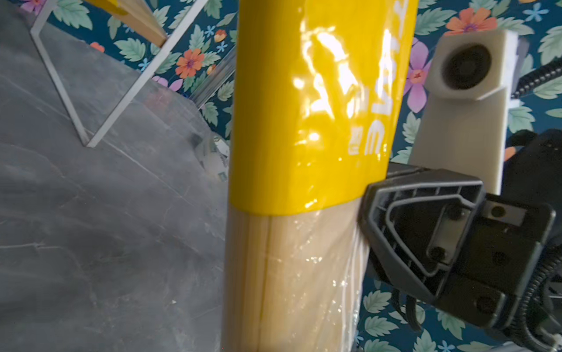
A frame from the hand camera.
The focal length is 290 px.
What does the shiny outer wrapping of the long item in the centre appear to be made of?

It appears to be made of thin, clear plastic film.

How far is the packet at pixel (307,118) from where the picture was taken (cm)? Leave out the unit.

9.0

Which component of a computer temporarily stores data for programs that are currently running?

Random-access memory (RAM)

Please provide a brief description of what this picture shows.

The picture shows a close view of a long, plastic-wrapped item with a yellow section and a beige section beside a black gripper, with a grey surface and a floral-patterned background behind them.

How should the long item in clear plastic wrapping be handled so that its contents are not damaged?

It should be held gently but securely around its middle, without bending or squeezing it hard.

